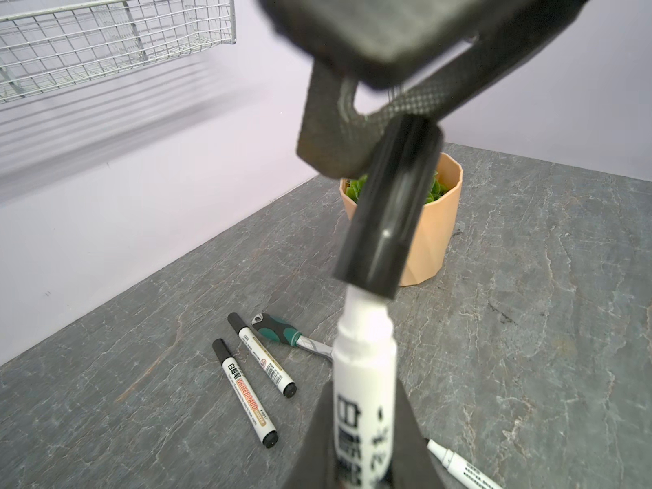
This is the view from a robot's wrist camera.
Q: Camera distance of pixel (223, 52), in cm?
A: 48.5 cm.
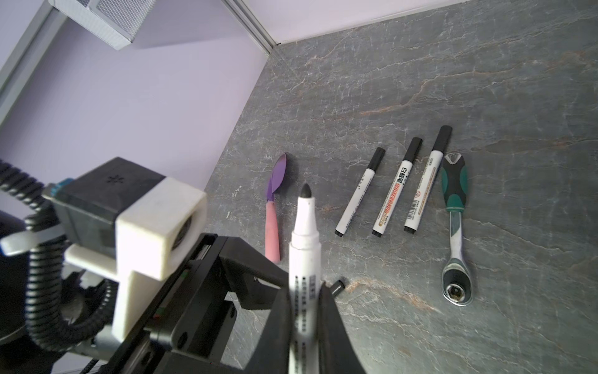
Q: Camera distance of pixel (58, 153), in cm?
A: 42.4 cm.
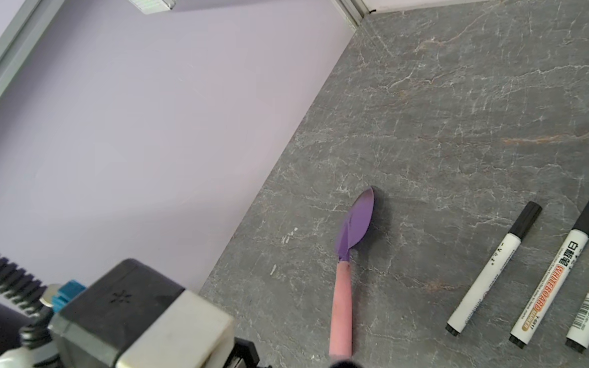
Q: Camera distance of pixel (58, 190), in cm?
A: 55.5 cm.
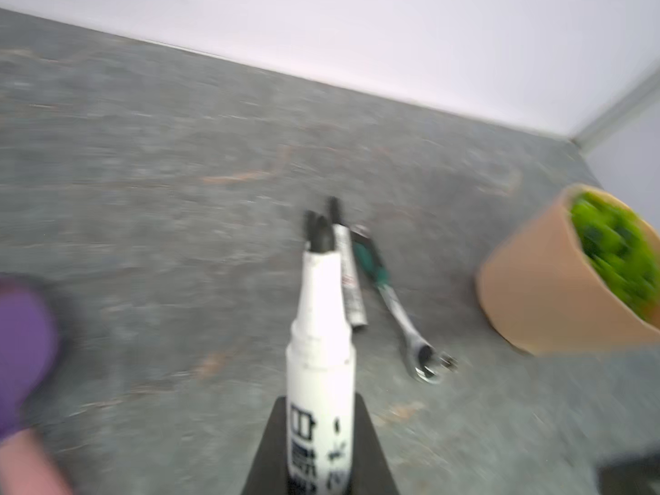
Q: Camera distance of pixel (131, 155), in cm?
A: 28.7 cm.
